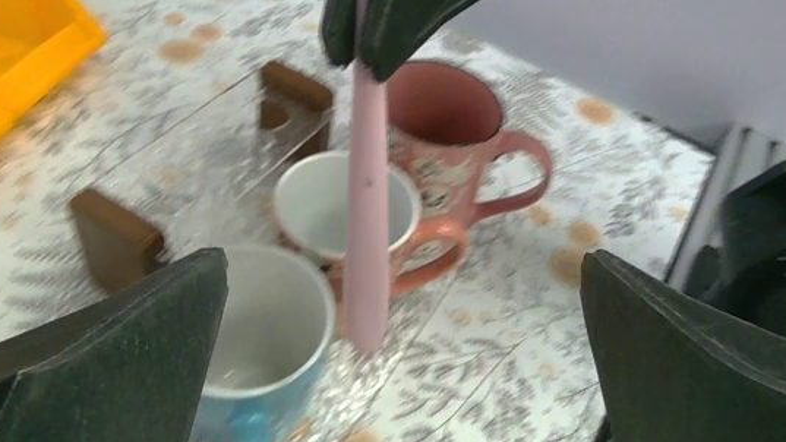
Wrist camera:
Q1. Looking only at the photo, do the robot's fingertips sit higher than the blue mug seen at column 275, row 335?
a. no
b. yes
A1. b. yes

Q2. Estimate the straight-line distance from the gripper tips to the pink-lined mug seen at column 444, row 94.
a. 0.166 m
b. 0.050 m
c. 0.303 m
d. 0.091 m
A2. c. 0.303 m

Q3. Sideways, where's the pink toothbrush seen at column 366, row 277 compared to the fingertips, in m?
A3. left: 0.012 m

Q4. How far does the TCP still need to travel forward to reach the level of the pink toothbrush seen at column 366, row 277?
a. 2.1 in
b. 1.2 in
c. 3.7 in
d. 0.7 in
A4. d. 0.7 in

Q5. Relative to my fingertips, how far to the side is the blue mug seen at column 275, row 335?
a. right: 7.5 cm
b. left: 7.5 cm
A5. b. left: 7.5 cm

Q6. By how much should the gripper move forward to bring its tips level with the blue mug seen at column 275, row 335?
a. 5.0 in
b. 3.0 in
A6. b. 3.0 in

